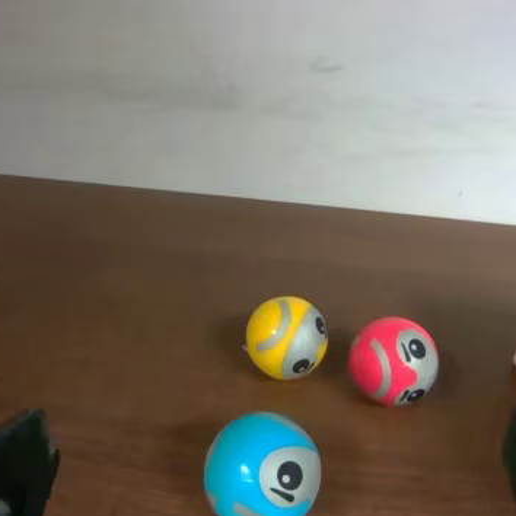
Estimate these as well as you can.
<question>How far ahead of the fingertips is the blue ball near [263, 467], measured along the gripper's pointing direction? Reply in plain English.</question>
<answer>I'd say 0.085 metres.</answer>
<question>How much up-down offset separates the blue ball near [263, 467] from the TCP's approach line in the tool frame? Reply in plain English.</question>
<answer>About 0.109 metres down.</answer>
<question>Tell me the sideways distance I'd have to cover to line up with the blue ball near [263, 467]. Reply in plain English.</question>
<answer>0.010 metres left, more or less.</answer>
